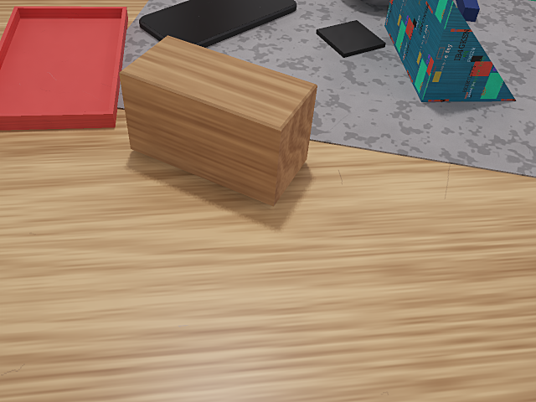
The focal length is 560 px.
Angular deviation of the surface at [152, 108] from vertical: 0 deg
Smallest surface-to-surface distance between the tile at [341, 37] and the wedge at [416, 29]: 0.4 inches
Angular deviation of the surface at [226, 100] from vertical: 90 deg
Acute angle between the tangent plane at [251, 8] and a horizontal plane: 0 deg
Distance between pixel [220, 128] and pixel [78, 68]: 7.9 inches
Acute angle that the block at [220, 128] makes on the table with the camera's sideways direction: 27 deg
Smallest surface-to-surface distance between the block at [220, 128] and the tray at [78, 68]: 1.1 inches
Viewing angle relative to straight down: 44 deg
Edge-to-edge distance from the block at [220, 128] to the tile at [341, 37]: 6.0 inches
